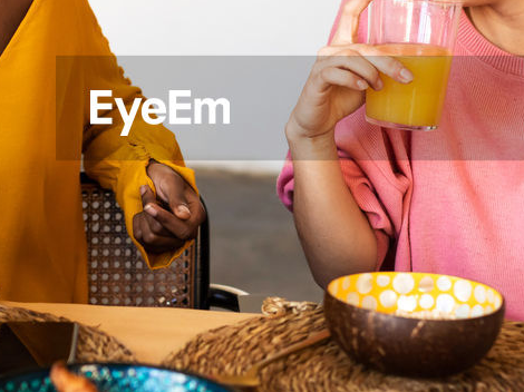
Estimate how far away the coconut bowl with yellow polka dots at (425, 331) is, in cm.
110.0
